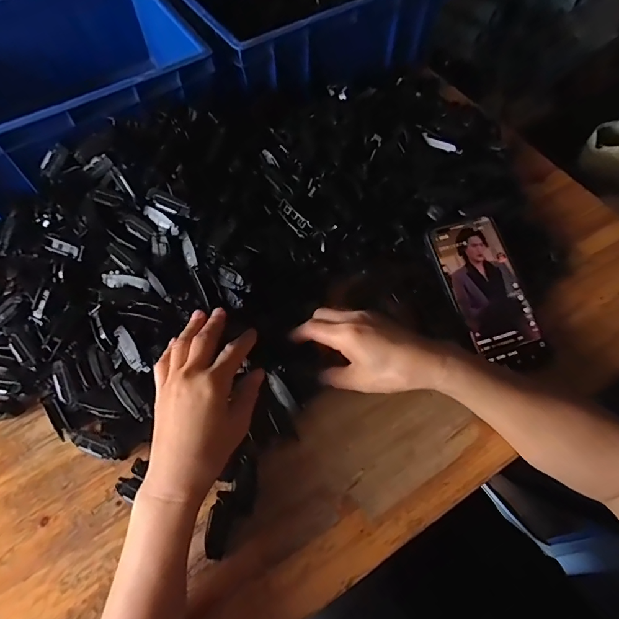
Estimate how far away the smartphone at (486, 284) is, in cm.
41.8
